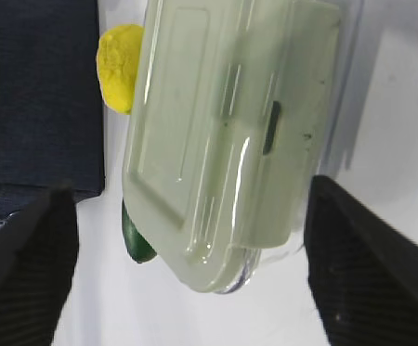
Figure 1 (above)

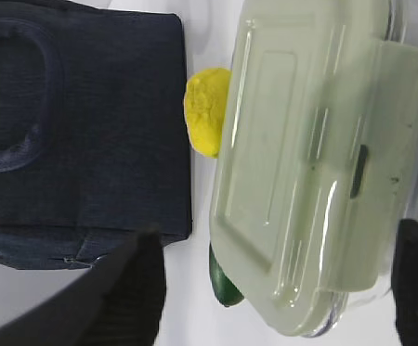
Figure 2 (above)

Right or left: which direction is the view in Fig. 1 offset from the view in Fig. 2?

right

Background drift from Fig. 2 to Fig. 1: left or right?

left

